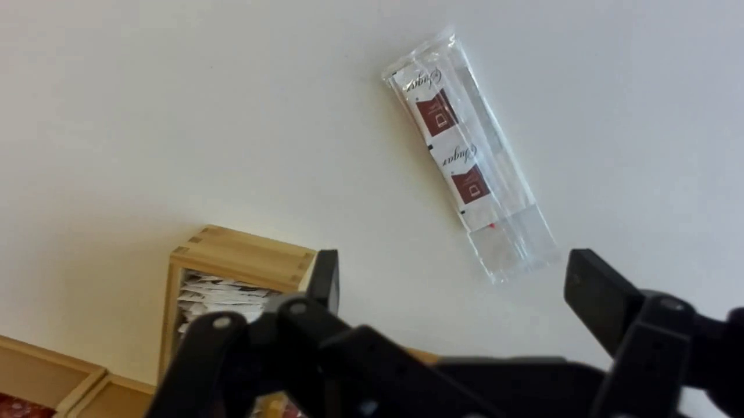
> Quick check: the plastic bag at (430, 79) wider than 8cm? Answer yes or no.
no
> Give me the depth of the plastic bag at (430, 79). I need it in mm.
around 295mm
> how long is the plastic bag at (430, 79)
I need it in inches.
around 7.4in
